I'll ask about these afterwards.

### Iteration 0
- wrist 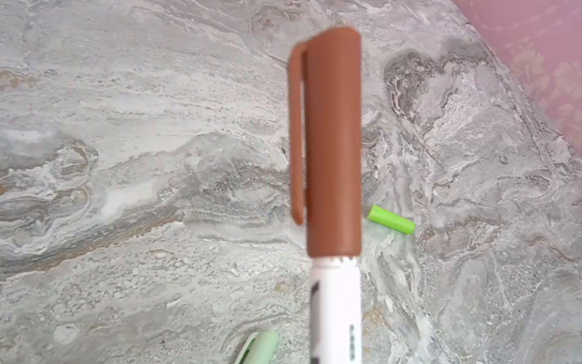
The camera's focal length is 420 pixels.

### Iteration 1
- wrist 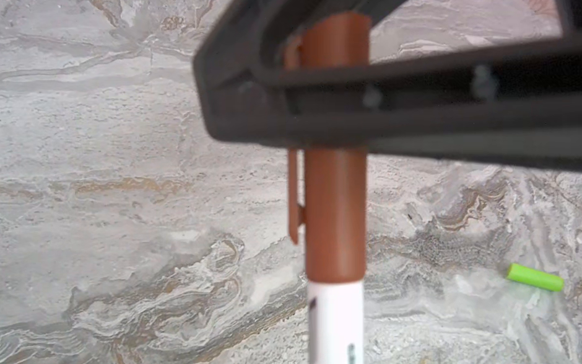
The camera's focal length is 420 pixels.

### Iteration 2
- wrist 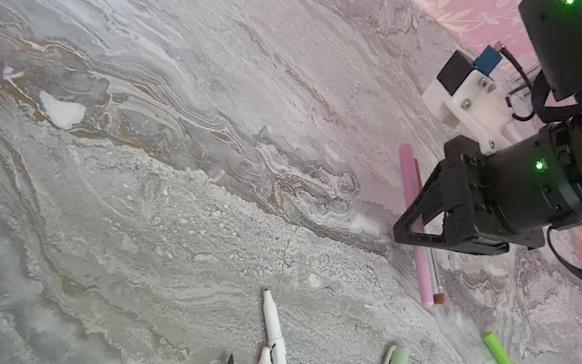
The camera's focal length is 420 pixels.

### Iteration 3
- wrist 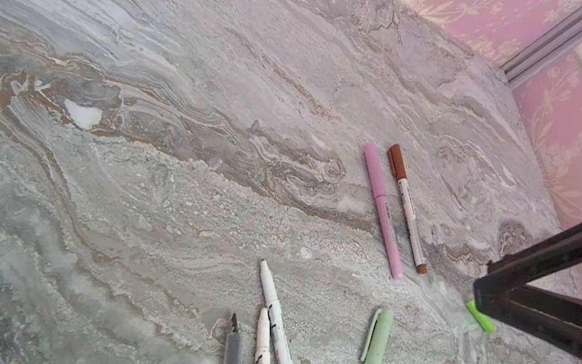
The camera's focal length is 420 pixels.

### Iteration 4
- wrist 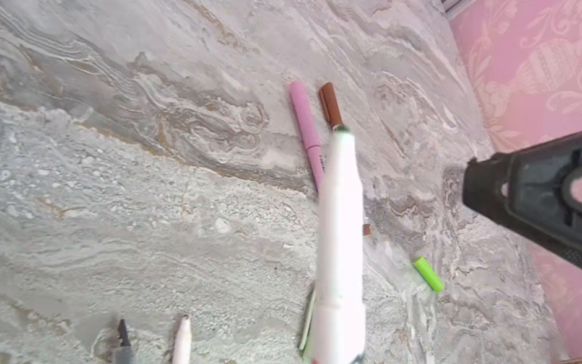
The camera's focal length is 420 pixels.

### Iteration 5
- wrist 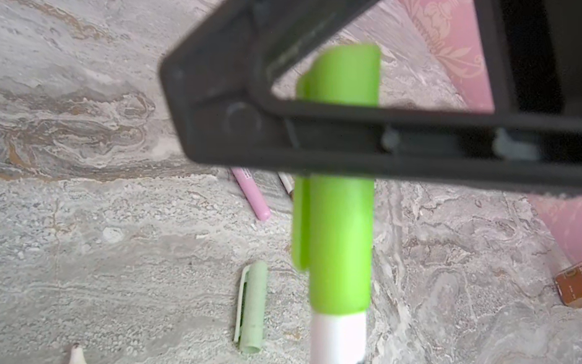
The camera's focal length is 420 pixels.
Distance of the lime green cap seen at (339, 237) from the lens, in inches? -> 2.8 inches.
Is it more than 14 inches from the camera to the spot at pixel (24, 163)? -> No.
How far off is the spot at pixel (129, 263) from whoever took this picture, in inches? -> 9.9 inches.
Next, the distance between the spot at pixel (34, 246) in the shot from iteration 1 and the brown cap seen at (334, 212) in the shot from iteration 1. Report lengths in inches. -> 10.0 inches.
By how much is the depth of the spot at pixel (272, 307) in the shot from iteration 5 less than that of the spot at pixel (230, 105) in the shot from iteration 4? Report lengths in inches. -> 1.9 inches.
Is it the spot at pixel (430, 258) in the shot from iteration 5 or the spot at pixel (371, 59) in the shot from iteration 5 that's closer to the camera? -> The spot at pixel (371, 59) in the shot from iteration 5.
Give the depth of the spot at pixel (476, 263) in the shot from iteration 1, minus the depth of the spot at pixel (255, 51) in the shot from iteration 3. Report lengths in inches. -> -4.9 inches.
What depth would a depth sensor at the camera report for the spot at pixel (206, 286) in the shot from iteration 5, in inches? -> 10.5 inches.
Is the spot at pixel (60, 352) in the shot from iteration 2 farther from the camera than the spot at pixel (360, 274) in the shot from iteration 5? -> Yes.
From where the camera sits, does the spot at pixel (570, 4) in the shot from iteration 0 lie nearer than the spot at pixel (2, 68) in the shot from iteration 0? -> No.
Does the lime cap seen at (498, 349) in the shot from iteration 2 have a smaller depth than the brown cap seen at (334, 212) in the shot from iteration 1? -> No.
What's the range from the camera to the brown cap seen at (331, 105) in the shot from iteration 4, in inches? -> 15.8 inches.
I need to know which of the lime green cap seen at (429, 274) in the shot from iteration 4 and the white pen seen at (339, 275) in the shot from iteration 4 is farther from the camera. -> The lime green cap.
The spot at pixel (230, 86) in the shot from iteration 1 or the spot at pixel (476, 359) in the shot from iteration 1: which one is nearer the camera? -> The spot at pixel (230, 86) in the shot from iteration 1.
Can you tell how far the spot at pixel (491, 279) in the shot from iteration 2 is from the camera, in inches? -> 17.4 inches.
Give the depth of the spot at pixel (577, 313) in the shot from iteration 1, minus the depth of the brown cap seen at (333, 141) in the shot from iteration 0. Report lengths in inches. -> 7.7 inches.
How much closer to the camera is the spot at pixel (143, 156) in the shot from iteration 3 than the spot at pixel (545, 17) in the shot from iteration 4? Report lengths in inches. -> 16.0 inches.
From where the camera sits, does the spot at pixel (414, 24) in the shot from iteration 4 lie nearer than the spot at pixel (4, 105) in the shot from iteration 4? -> No.
